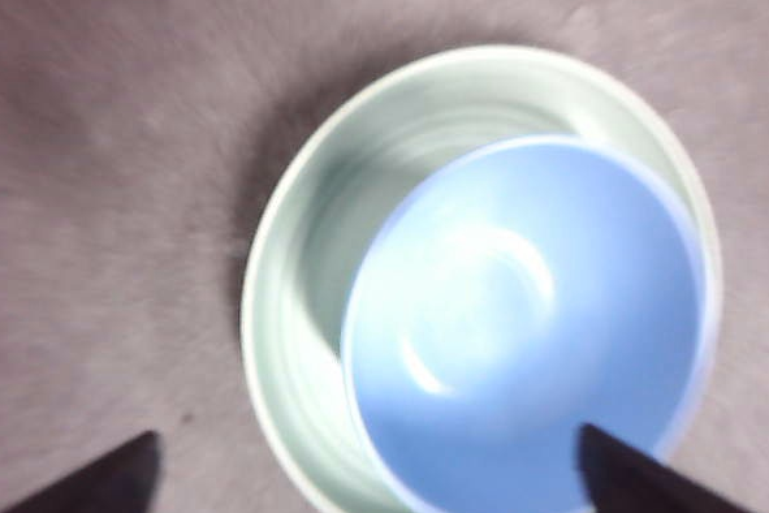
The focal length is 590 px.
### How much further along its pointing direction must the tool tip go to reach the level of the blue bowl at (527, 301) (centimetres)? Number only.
13.4

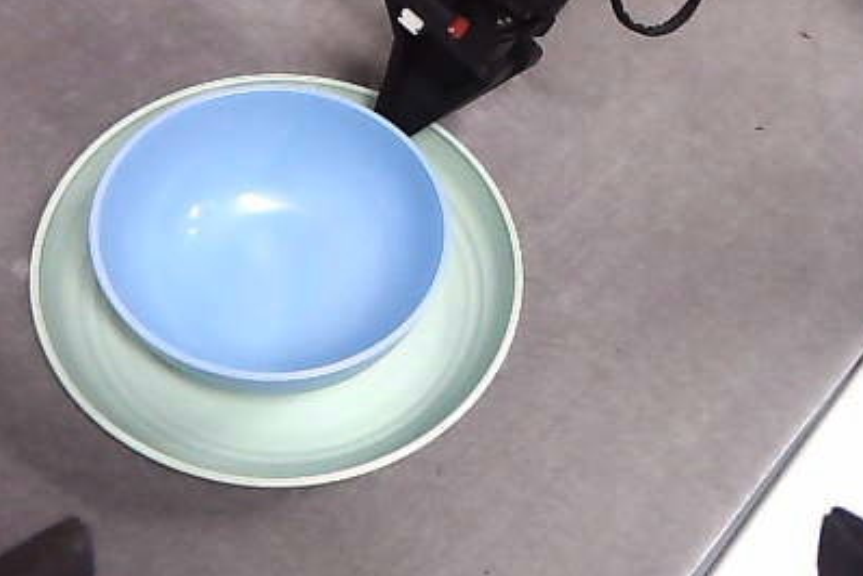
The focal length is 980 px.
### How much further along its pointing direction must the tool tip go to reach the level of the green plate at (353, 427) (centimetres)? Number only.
25.1

